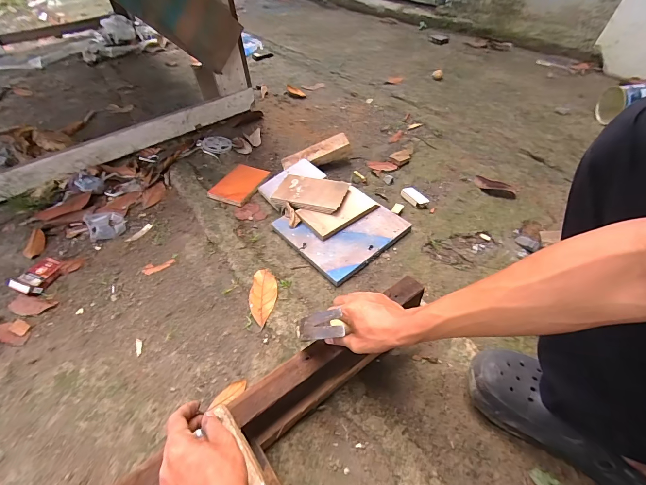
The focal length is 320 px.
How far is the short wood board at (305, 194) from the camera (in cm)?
83.6
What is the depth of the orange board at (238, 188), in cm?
93.9
